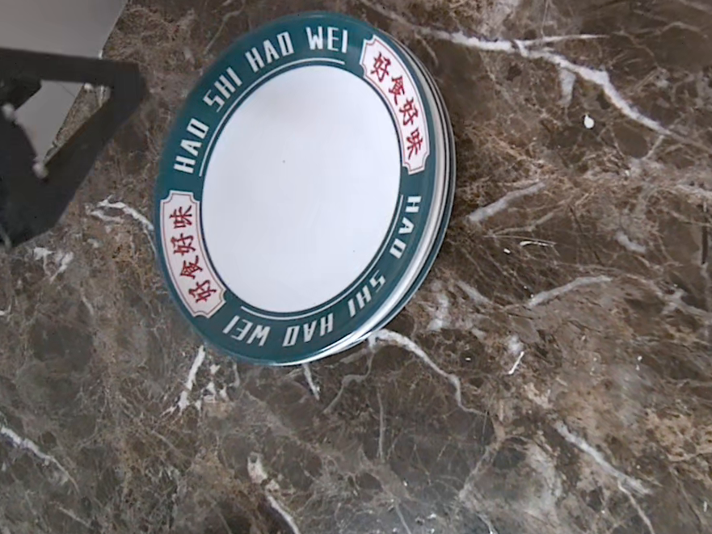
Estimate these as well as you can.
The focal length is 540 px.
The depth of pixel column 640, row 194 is 0.239m.
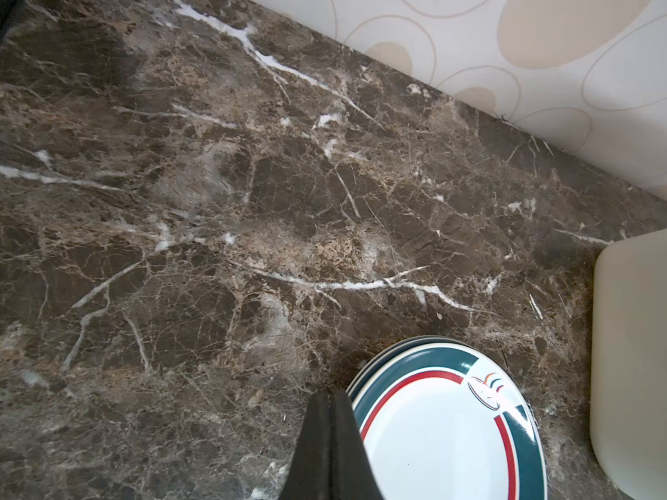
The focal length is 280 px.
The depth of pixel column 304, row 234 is 0.226m.
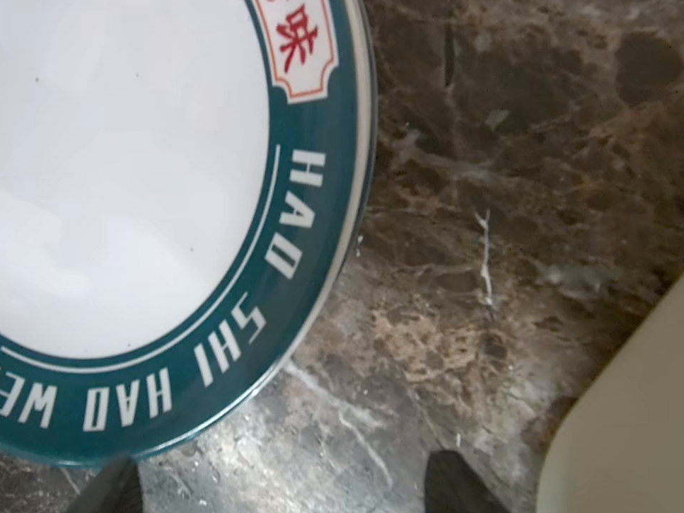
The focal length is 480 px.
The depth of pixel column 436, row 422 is 0.153m.
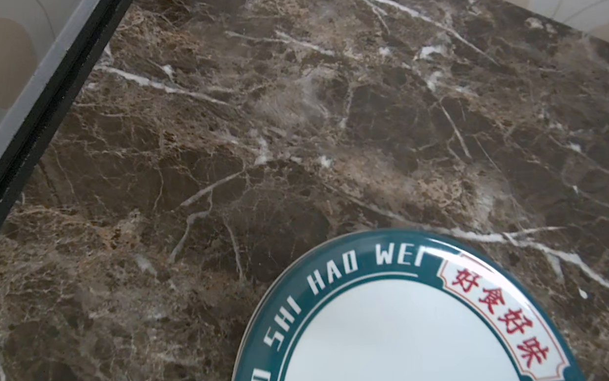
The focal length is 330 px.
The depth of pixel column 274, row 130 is 0.233m.
